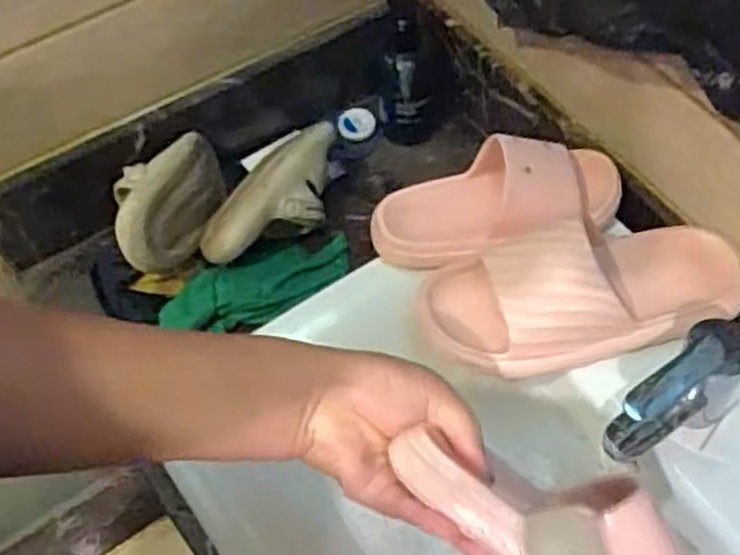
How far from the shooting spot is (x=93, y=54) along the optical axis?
0.786m

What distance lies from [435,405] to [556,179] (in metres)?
0.293

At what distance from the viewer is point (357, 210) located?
91.9 centimetres

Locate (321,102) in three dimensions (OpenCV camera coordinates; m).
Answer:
(-0.047, -0.182, 0.910)

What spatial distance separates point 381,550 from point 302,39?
52.6 centimetres

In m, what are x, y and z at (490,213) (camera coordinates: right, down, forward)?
(0.104, -0.051, 0.683)

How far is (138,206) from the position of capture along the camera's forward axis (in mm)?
745

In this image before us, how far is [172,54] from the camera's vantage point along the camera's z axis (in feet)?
2.697

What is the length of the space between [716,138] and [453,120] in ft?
1.086

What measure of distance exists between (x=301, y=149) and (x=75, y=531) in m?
0.849

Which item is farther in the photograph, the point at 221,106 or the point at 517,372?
the point at 221,106

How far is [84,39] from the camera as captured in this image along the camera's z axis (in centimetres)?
77.5

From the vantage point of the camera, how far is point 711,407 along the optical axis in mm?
591

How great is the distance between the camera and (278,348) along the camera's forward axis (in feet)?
1.443

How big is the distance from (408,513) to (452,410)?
0.064m

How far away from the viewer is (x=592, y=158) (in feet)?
2.403

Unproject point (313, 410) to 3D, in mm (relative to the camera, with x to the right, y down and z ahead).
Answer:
(-29, 73, 430)

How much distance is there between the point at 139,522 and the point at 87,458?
1037 mm

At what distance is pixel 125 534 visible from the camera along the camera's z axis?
4.476 feet
